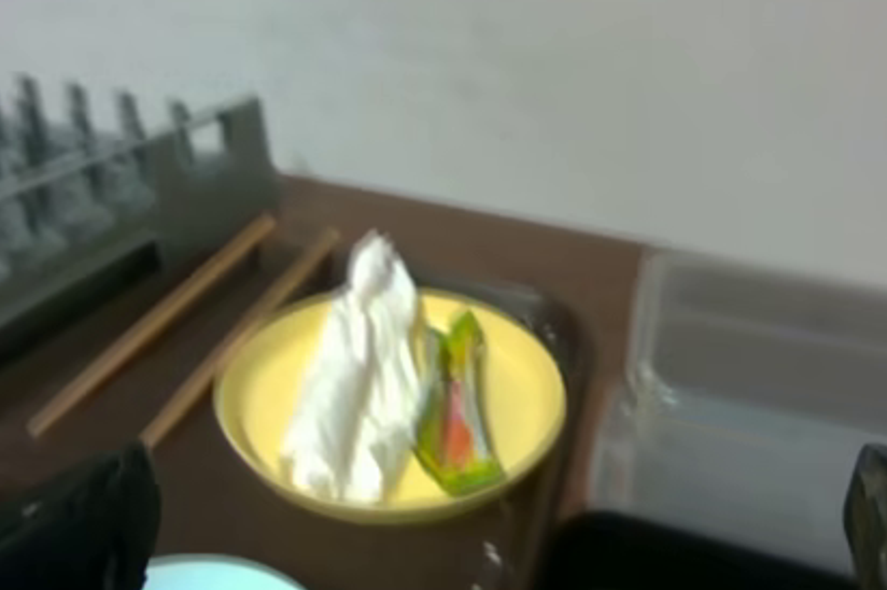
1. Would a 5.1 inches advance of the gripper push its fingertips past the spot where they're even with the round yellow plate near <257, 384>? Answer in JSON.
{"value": false}
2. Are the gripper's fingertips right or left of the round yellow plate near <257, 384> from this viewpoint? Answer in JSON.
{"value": "right"}
